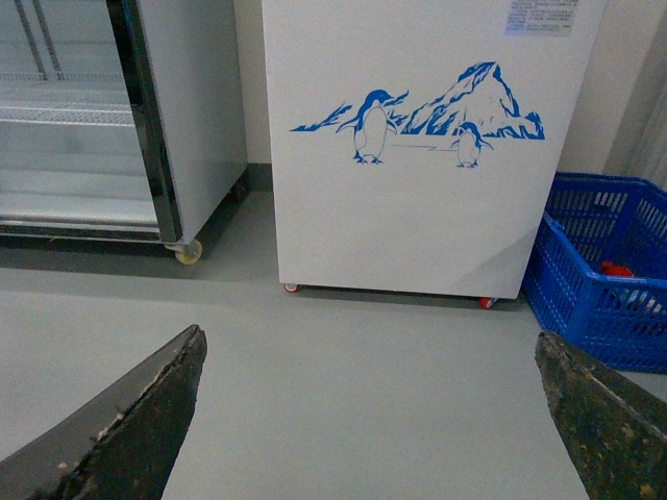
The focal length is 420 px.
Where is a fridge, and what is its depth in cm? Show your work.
Pixel: (420, 115)
Edges: (271, 148), (561, 148)
Size in pixels = 561 − 271 = 290 px
Real size ≈ 49.7 cm
Depth = focal length × real size / size in pixels = 420 × 49.7 / 290 = 72.0 cm
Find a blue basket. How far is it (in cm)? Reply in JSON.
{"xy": [600, 218], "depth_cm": 96.3}
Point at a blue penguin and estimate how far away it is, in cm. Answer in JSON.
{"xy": [371, 124], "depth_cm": 70.5}
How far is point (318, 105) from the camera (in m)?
0.700
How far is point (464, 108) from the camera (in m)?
0.679
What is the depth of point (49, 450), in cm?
6.1
